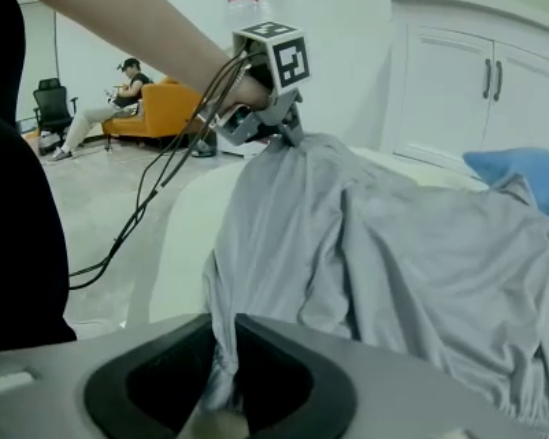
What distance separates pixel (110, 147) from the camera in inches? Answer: 64.1
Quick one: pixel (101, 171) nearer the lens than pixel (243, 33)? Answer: no
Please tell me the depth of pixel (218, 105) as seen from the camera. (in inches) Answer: 9.3
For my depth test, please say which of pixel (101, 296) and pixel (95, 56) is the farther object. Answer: pixel (95, 56)
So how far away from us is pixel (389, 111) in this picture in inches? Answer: 25.9
